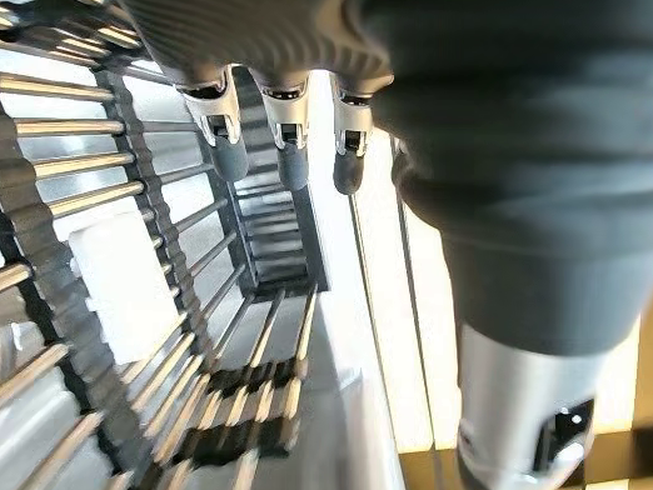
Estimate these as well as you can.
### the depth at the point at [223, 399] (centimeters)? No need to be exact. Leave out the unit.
25

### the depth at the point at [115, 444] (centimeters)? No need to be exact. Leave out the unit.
18

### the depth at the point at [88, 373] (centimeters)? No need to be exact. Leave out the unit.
17

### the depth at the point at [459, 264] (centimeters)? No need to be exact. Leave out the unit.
6

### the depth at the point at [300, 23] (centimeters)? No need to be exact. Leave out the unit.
8

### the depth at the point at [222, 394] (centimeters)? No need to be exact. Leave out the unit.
25

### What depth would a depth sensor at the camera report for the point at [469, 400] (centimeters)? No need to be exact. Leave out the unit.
7

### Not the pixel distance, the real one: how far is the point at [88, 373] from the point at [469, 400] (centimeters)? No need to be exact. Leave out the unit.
16

